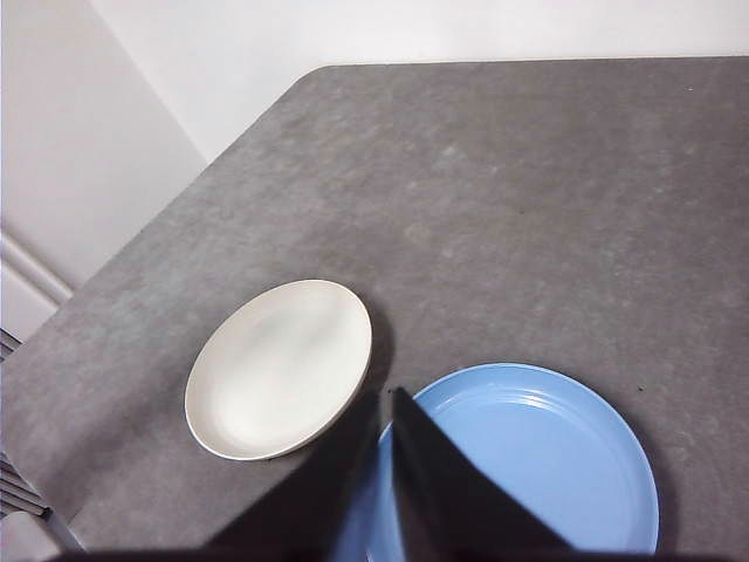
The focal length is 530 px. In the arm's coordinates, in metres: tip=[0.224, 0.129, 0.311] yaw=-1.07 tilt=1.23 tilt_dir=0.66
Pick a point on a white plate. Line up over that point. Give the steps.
White plate: at (282, 367)
Going straight down, the gripper lands: below the image
Offset right in the image ≈ -0.219 m
Offset up in the image ≈ 0.261 m
Image right, in the arm's axes = (cos(yaw), sin(yaw)) = (cos(-1.07), sin(-1.07)) = (0.480, -0.877)
Image up, in the arm's axes = (-sin(yaw), cos(yaw)) = (0.877, 0.480)
Move = offset right × image right + offset up × image up = -0.219 × (0.480, -0.877) + 0.261 × (0.877, 0.480) = (0.124, 0.317) m
Target = tip + move = (0.224, 0.129) + (0.124, 0.317) = (0.348, 0.446) m
Distance to move = √(0.124² + 0.317²) = 0.340 m
Lined up before moving (within 0.02 m)? 0.340 ≥ 0.02, so no
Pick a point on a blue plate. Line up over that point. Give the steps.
Blue plate: at (538, 458)
Going straight down, the gripper lands: below the image
Offset right in the image ≈ 0.009 m
Offset up in the image ≈ 0.126 m
Image right, in the arm's axes = (cos(yaw), sin(yaw)) = (cos(-1.07), sin(-1.07)) = (0.480, -0.877)
Image up, in the arm's axes = (-sin(yaw), cos(yaw)) = (0.877, 0.480)
Move = offset right × image right + offset up × image up = 0.009 × (0.480, -0.877) + 0.126 × (0.877, 0.480) = (0.115, 0.053) m
Target = tip + move = (0.224, 0.129) + (0.115, 0.053) = (0.339, 0.182) m
Distance to move = √(0.115² + 0.053²) = 0.127 m
Lined up before moving (within 0.02 m)? 0.127 ≥ 0.02, so no
